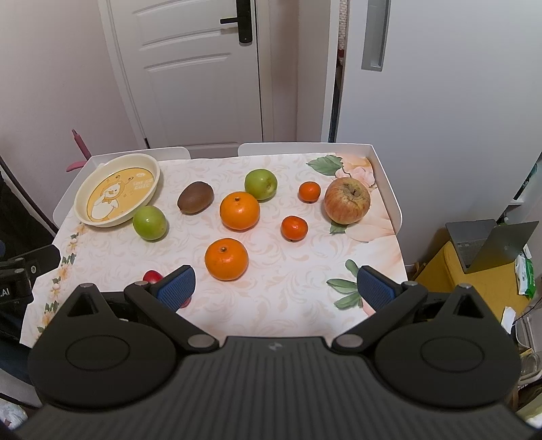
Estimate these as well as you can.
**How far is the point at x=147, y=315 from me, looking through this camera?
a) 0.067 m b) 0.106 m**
a

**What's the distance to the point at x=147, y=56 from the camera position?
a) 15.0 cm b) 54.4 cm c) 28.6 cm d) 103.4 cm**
d

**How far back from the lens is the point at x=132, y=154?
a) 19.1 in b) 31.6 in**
a

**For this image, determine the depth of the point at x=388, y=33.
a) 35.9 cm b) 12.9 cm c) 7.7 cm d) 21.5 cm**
a

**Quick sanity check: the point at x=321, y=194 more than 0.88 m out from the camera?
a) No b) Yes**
a

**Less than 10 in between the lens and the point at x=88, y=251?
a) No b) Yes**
a

